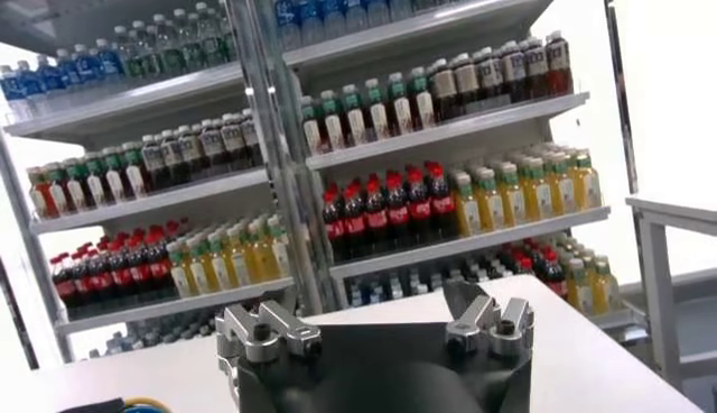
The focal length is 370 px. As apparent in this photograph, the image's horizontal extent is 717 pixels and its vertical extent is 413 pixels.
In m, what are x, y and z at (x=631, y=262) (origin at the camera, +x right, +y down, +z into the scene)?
(1.130, 0.216, 1.549)

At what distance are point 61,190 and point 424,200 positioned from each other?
123.7cm

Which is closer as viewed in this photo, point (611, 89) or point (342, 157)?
point (342, 157)

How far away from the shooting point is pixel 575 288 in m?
1.131

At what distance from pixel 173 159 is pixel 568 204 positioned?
50.18 inches

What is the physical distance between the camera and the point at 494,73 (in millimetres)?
1132

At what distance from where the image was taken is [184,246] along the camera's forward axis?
1.265 metres

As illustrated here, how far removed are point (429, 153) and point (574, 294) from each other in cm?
69.3

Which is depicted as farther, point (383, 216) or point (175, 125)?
point (175, 125)

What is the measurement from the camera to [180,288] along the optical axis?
1.241m

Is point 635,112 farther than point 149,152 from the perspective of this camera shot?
Yes

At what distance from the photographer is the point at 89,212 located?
1255 mm

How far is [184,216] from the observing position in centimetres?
153.4

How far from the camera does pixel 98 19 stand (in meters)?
1.406

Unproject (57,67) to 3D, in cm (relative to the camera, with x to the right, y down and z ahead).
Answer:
(-102.5, -47.8, 123.9)

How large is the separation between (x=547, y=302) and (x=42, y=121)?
5.269 feet

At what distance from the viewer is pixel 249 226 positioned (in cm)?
130.4

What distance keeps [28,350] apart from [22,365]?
1.245 meters

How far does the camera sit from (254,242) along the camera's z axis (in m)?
1.228

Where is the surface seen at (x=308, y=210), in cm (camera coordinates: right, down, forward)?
(-17.6, -0.1, 120.9)

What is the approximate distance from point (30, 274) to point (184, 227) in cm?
121.7
